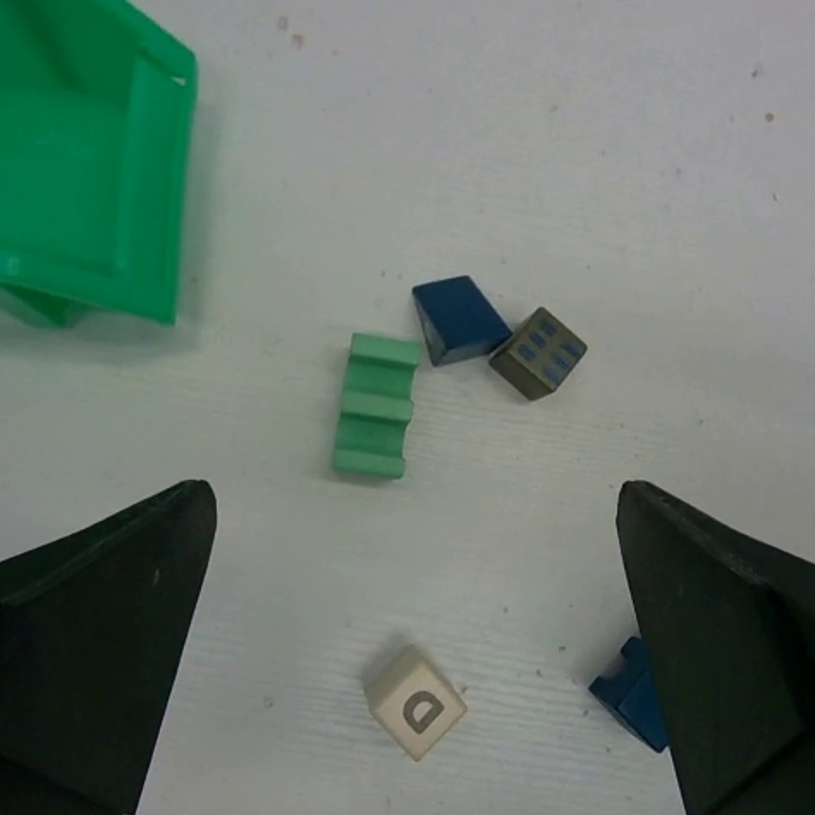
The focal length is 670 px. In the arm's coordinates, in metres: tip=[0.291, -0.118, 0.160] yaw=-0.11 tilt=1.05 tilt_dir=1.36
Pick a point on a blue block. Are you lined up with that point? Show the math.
Blue block: pixel (463, 327)
Going straight down, the gripper lands at: (361, 541)
Gap right in the image ≈ 0.040 m
Gap up in the image ≈ 0.094 m
Image right, in the arm's axes = (cos(yaw), sin(yaw)) = (cos(-0.11), sin(-0.11)) = (0.994, -0.110)
Image up, in the arm's axes = (-sin(yaw), cos(yaw)) = (0.110, 0.994)
Move = gap right × image right + gap up × image up = 0.040 × (0.994, -0.110) + 0.094 × (0.110, 0.994) = (0.050, 0.089) m
Goal = tip + move = (0.291, -0.118) + (0.050, 0.089) = (0.341, -0.029) m
Length of the move = √(0.050² + 0.089²) = 0.102 m
Lined up (within 0.02 m)? 0.102 ≥ 0.02, so no
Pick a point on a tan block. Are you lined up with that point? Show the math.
Tan block: pixel (413, 700)
Going straight down, the gripper lands at: (361, 541)
Gap right in the image ≈ 0.021 m
Gap up in the image ≈ -0.064 m
Image right, in the arm's axes = (cos(yaw), sin(yaw)) = (cos(-0.11), sin(-0.11)) = (0.994, -0.110)
Image up, in the arm's axes = (-sin(yaw), cos(yaw)) = (0.110, 0.994)
Move = gap right × image right + gap up × image up = 0.021 × (0.994, -0.110) + (-0.064) × (0.110, 0.994) = (0.014, -0.066) m
Goal = tip + move = (0.291, -0.118) + (0.014, -0.066) = (0.305, -0.184) m
Length of the move = √(0.014² + (-0.066)²) = 0.067 m
Lined up (within 0.02 m)? 0.067 ≥ 0.02, so no
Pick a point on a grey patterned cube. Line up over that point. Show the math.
Grey patterned cube: pixel (535, 360)
Going straight down, the gripper lands at: (361, 541)
Gap right in the image ≈ 0.073 m
Gap up in the image ≈ 0.080 m
Image right, in the arm's axes = (cos(yaw), sin(yaw)) = (cos(-0.11), sin(-0.11)) = (0.994, -0.110)
Image up, in the arm's axes = (-sin(yaw), cos(yaw)) = (0.110, 0.994)
Move = gap right × image right + gap up × image up = 0.073 × (0.994, -0.110) + 0.080 × (0.110, 0.994) = (0.081, 0.071) m
Goal = tip + move = (0.291, -0.118) + (0.081, 0.071) = (0.372, -0.047) m
Length of the move = √(0.081² + 0.071²) = 0.108 m
Lined up already (within 0.02 m)? 0.108 ≥ 0.02, so no
